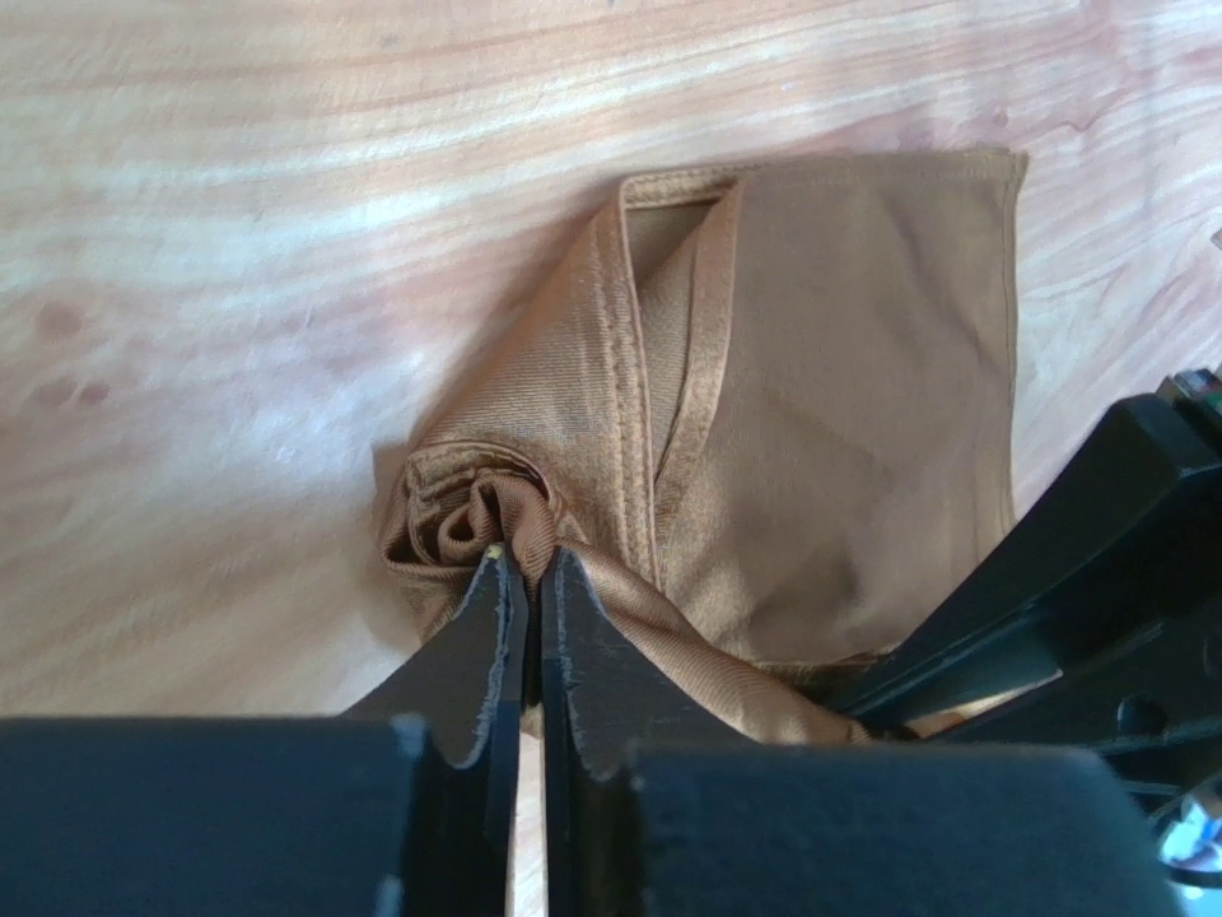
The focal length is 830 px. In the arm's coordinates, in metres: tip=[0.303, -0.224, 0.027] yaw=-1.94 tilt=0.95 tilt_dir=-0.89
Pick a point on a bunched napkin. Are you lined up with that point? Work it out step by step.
Bunched napkin: pixel (842, 383)
Spot straight below the gripper: (479, 553)
Error right in the picture ≈ 0.114 m
Error up in the picture ≈ 0.035 m
Picture right, in the arm's axes = (cos(yaw), sin(yaw)) = (cos(-1.94), sin(-1.94)) = (-0.361, -0.933)
Picture up, in the arm's axes = (-sin(yaw), cos(yaw)) = (0.933, -0.361)
Move = error right × picture right + error up × picture up = 0.114 × (-0.361, -0.933) + 0.035 × (0.933, -0.361) = (-0.008, -0.119) m
Goal = tip + move = (0.303, -0.224) + (-0.008, -0.119) = (0.295, -0.343) m
Distance to move = √((-0.008)² + (-0.119)²) = 0.119 m
Lined up (within 0.02 m)? 0.119 ≥ 0.02, so no
